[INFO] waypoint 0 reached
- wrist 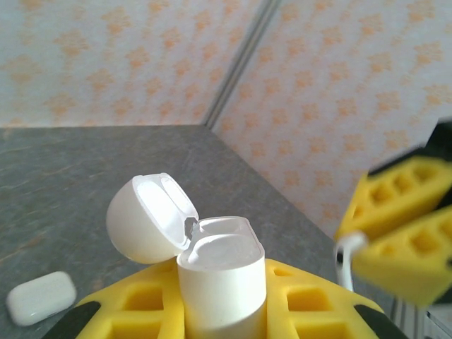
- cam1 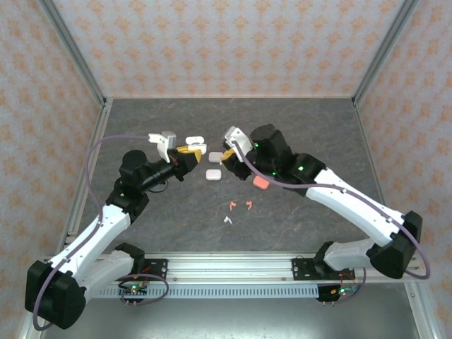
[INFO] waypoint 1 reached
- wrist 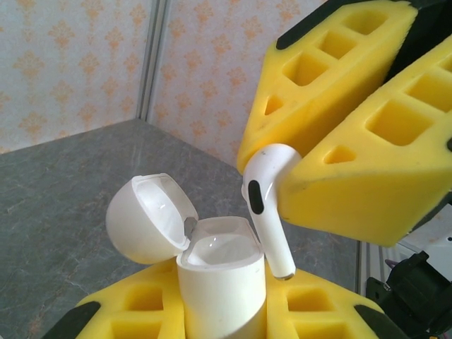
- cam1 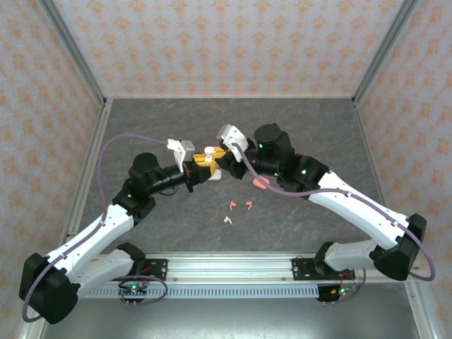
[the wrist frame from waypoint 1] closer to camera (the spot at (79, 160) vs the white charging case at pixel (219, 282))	The white charging case at pixel (219, 282)
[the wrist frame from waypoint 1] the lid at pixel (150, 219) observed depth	57 millimeters
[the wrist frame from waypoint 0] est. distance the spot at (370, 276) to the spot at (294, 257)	480 millimeters
